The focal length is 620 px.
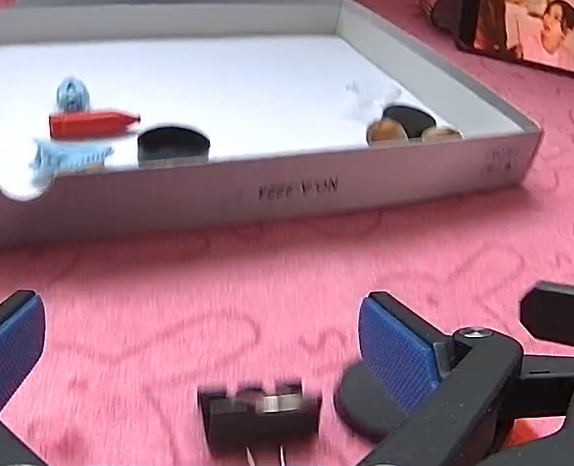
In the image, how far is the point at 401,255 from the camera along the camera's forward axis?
0.269m

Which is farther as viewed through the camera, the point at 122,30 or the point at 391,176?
the point at 122,30

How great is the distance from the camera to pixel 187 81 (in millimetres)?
371

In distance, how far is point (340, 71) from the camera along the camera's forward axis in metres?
0.425

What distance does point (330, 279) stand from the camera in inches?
9.77

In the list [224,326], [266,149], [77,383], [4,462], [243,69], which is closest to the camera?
[4,462]

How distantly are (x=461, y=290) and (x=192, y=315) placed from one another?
0.115 metres

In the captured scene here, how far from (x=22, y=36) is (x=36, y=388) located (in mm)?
289

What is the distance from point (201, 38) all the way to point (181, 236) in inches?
9.08

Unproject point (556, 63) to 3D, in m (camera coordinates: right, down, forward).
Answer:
(0.254, -0.147, 0.522)

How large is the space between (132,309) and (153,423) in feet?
0.162

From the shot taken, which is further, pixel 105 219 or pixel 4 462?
pixel 105 219

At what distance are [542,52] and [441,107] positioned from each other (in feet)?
0.671

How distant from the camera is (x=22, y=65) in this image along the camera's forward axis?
1.154ft

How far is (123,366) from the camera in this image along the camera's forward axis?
194mm

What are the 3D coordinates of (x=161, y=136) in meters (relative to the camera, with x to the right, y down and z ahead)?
(-0.060, -0.046, 0.290)

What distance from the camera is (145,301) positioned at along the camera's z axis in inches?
8.59

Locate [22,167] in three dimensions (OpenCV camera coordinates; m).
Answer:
(-0.119, -0.028, 0.263)

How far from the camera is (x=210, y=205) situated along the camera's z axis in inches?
9.72

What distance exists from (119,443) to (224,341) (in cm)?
5.5

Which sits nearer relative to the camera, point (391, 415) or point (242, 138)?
point (391, 415)

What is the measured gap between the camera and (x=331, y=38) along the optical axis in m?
0.477

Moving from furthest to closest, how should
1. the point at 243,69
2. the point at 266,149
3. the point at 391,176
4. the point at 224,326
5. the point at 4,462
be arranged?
the point at 243,69
the point at 266,149
the point at 391,176
the point at 224,326
the point at 4,462
